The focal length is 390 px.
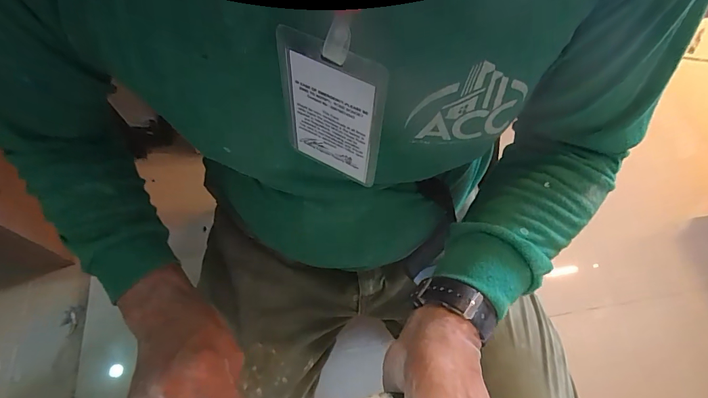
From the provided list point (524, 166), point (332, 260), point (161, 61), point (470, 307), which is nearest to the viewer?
point (161, 61)

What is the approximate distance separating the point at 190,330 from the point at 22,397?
68.6cm

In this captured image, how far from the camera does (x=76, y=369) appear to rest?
29.54 inches

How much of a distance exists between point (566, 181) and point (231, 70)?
0.27 m

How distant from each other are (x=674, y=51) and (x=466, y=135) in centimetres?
15.6

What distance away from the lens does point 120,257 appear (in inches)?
13.79

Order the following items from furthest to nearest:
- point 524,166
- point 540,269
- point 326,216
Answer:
point 326,216 > point 524,166 > point 540,269

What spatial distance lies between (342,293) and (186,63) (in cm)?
33.2

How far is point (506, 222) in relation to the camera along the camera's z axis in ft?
1.03

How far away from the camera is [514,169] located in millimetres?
342

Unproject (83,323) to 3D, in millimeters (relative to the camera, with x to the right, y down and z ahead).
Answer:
(-539, 248, 783)

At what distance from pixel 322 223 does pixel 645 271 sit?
0.93 metres

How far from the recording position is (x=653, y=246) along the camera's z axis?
37.81 inches

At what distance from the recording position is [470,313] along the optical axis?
266mm

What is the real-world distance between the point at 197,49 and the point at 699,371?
40.08 inches

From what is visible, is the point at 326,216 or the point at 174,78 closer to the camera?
the point at 174,78

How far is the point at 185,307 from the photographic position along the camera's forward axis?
1.072 ft

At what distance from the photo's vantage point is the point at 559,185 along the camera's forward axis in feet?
1.04

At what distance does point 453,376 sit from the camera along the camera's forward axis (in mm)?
241

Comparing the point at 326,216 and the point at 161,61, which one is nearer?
the point at 161,61

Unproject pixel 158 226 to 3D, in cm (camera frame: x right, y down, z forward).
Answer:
(-19.8, 2.8, 39.8)

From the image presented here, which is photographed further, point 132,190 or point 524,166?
point 132,190

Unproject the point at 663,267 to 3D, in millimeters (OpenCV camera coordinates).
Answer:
(729, 160, 925)
